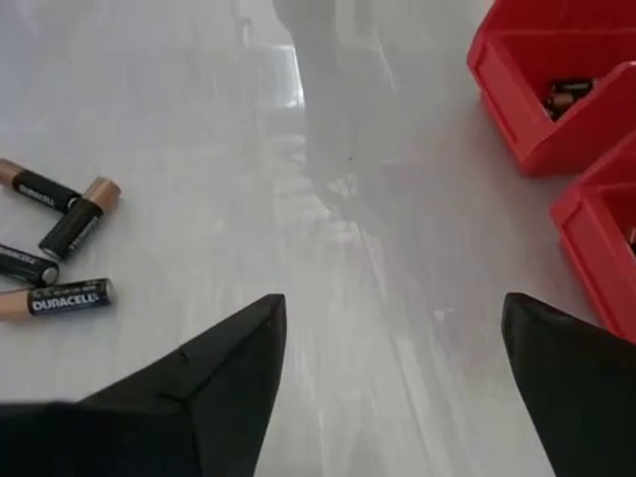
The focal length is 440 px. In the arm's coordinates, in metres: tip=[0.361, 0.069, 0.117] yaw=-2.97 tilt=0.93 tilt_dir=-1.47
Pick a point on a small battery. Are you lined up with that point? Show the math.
Small battery: at (18, 305)
Spot straight below the gripper: (355, 413)
Error right in the image ≈ -0.157 m
Error up in the image ≈ 0.039 m
Image right, in the arm's axes = (cos(yaw), sin(yaw)) = (cos(-2.97), sin(-2.97)) = (-0.985, -0.171)
Image up, in the arm's axes = (-sin(yaw), cos(yaw)) = (0.171, -0.985)
Move = error right × image right + error up × image up = -0.157 × (-0.985, -0.171) + 0.039 × (0.171, -0.985) = (0.161, -0.012) m
Target = tip + move = (0.361, 0.069) + (0.161, -0.012) = (0.522, 0.057) m
Distance to move = √(0.161² + (-0.012)²) = 0.161 m
Lined up (within 0.02 m)? 0.161 ≥ 0.02, so no
